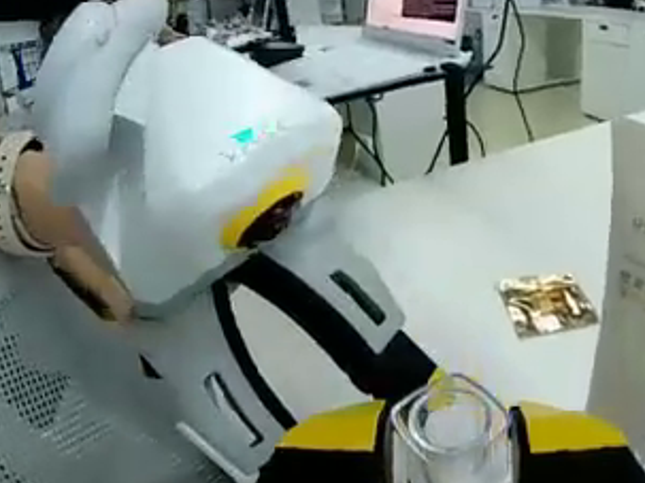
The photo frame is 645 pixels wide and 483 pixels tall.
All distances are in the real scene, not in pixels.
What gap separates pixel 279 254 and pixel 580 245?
30.7cm

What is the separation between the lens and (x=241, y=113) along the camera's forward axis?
9.9 centimetres

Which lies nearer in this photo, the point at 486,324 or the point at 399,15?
the point at 486,324

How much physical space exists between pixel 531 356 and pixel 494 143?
241.5 cm

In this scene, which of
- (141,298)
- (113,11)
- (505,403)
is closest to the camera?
(113,11)

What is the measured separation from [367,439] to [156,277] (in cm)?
6.5

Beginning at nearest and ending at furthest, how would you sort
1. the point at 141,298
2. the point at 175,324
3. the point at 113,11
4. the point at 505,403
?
the point at 113,11
the point at 141,298
the point at 175,324
the point at 505,403

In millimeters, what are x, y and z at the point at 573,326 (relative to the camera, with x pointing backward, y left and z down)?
(-275, -171, 63)

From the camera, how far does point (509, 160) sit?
0.53 metres

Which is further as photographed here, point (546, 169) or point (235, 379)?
point (546, 169)

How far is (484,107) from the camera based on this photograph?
3.05 meters

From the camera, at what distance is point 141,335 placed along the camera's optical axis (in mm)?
135

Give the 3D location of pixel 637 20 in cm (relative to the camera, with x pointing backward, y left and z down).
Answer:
(-194.5, -179.3, -133.8)

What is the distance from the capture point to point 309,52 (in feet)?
2.42

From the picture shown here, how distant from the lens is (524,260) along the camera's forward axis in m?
0.35

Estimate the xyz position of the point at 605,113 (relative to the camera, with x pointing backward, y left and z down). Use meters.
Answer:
(-2.331, -1.742, -0.808)

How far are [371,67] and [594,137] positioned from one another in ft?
1.12

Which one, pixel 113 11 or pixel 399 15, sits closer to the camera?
pixel 113 11

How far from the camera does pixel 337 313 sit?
166 mm

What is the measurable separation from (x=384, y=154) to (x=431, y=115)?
0.29m

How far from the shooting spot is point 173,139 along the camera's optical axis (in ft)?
0.31

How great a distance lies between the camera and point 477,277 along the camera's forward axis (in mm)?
350

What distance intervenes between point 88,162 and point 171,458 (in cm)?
21.7
